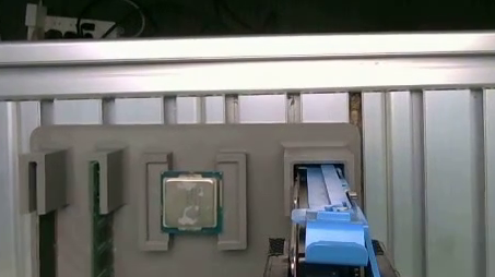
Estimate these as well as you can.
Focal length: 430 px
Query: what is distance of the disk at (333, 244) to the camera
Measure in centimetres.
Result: 12.6 cm
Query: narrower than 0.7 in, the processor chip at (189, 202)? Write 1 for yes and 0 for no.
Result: 0
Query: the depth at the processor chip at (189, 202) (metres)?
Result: 0.257 m
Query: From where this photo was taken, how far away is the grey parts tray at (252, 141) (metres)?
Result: 0.271 m
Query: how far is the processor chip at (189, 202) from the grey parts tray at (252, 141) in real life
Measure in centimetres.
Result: 5.2 cm
